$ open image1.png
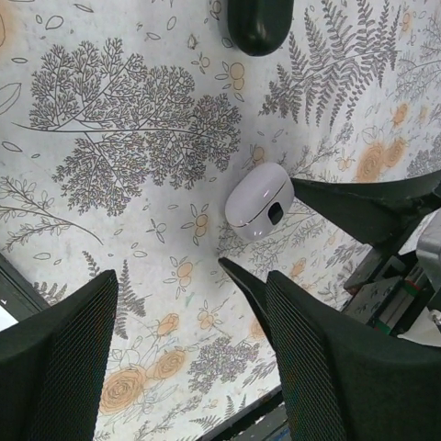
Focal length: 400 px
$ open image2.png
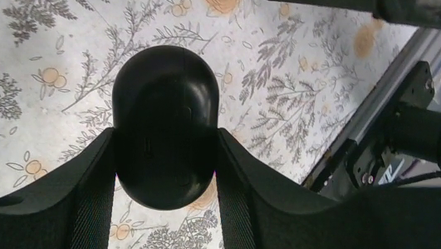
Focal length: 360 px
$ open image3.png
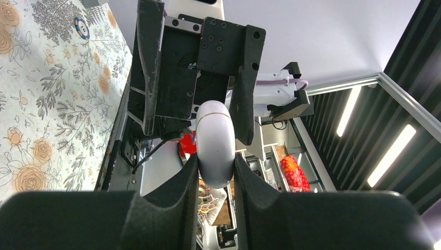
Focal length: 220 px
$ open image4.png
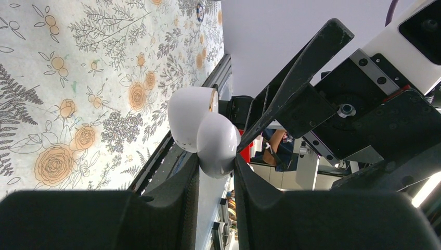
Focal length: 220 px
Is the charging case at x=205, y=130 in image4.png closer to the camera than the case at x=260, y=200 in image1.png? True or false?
True.
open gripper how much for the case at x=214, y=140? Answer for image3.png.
2.2 centimetres.
